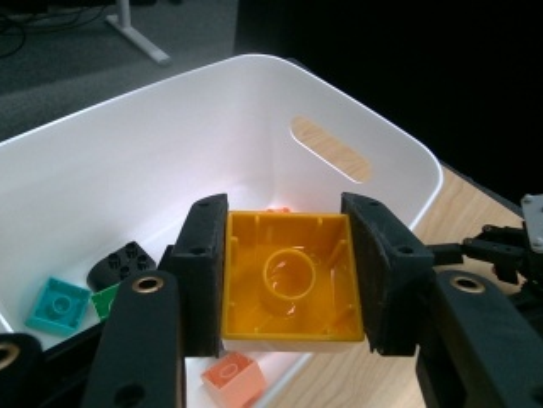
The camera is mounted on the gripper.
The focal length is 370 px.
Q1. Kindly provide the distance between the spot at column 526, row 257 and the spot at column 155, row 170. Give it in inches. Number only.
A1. 12

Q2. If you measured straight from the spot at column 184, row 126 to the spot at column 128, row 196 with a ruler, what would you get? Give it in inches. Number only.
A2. 3

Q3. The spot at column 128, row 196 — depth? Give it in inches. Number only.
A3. 11

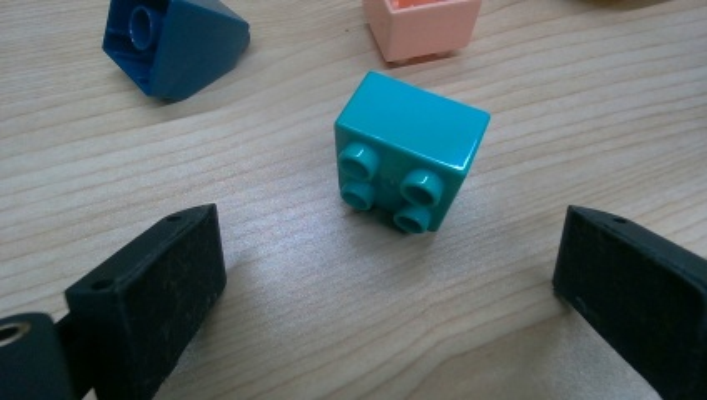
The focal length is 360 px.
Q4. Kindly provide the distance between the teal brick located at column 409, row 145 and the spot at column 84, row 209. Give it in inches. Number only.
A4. 4

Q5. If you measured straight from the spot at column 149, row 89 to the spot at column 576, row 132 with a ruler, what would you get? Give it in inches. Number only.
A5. 6

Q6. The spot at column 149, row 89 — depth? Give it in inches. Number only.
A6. 5

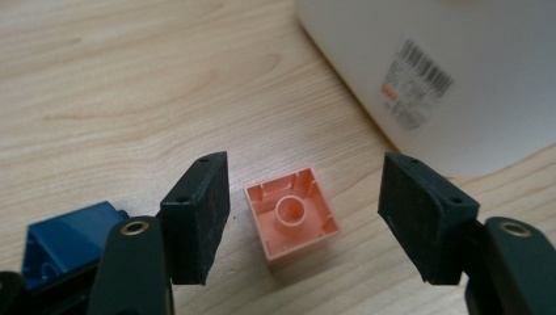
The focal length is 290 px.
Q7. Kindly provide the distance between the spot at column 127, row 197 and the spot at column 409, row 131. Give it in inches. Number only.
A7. 5

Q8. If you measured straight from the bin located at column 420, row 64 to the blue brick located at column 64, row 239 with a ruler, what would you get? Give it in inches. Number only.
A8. 6

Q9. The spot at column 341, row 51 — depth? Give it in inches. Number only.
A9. 6

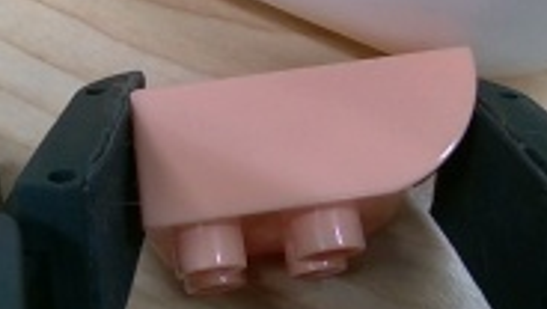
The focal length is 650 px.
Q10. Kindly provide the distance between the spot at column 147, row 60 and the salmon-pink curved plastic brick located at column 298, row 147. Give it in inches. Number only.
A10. 2

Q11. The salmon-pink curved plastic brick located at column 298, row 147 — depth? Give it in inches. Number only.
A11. 3

